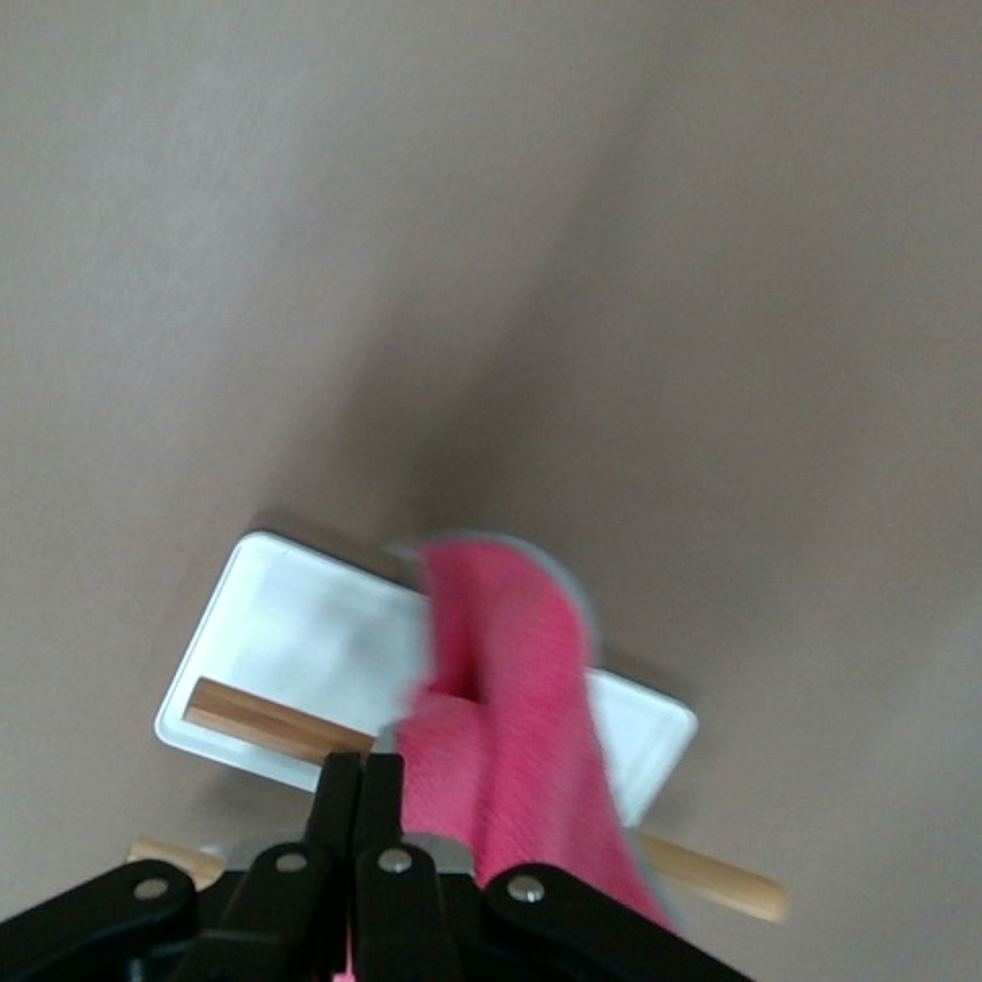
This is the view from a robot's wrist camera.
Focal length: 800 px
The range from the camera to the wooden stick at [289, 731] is 25 centimeters.
